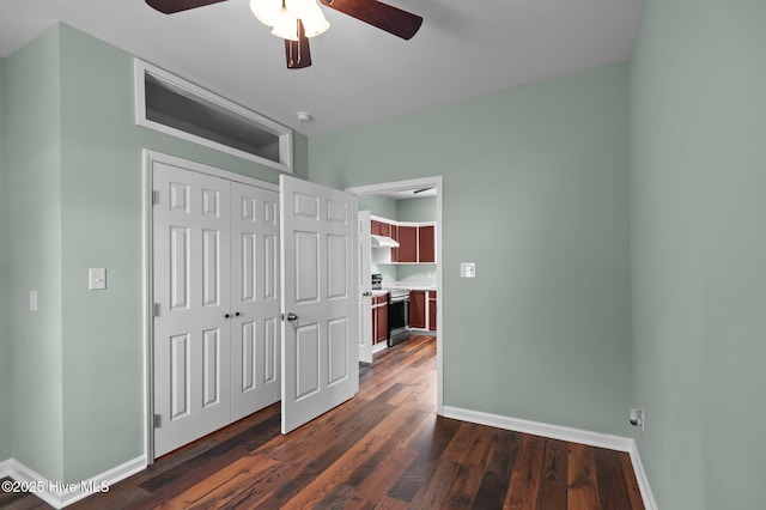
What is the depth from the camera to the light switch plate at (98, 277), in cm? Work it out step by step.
Edges: (97, 267), (97, 290)
Real size across the line of sight ≈ 13.4 cm
Apparent size = 290 − 267 = 23 px
Focal length ≈ 360 px
Depth = focal length × real size ÷ apparent size = 360 × 13.4 ÷ 23 = 209.7 cm
